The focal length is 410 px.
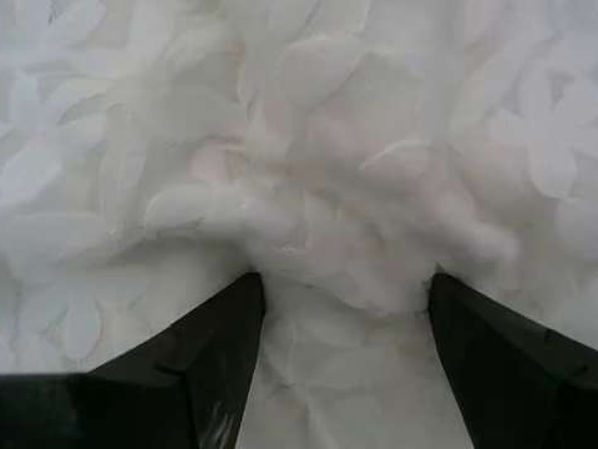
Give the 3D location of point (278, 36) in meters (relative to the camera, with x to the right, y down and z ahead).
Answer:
(-0.005, -0.043, 0.093)

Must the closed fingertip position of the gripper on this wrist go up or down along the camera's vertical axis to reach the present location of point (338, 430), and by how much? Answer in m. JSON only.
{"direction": "down", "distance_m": 0.034}

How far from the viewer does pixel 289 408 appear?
0.102 meters

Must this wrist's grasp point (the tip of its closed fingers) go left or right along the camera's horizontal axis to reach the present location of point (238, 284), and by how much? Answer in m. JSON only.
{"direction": "left", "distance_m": 0.027}

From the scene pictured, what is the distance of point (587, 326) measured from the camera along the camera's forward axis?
0.318 feet

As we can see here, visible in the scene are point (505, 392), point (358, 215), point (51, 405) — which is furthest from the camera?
point (358, 215)

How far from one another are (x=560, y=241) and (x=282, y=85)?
0.075 metres

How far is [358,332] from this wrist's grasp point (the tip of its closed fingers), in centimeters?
1.2

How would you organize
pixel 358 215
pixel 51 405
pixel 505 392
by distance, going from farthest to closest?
pixel 358 215, pixel 505 392, pixel 51 405

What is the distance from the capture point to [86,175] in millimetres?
96

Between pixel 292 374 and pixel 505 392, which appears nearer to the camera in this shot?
pixel 505 392

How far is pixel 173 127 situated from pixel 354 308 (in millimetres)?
61

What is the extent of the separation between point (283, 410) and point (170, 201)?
5.9 centimetres

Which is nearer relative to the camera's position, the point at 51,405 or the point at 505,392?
the point at 51,405

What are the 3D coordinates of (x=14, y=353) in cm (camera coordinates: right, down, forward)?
(-7.1, 3.2, 10.1)

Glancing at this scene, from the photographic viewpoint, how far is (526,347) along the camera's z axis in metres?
0.066

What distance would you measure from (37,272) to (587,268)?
132 millimetres

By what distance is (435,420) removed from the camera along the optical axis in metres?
0.103

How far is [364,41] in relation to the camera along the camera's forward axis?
91 mm

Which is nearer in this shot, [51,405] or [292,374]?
[51,405]

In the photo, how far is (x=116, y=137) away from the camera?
0.096 m

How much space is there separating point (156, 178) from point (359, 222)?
0.162 feet

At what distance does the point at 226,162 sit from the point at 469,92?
6.0cm

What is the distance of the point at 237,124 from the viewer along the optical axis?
9.7cm

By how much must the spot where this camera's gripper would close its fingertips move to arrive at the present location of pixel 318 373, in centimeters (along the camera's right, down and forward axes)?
(-0.8, 1.8, -0.8)

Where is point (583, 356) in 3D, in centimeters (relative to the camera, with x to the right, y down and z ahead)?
(4.5, 2.1, 6.3)

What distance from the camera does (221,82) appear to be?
0.096 meters
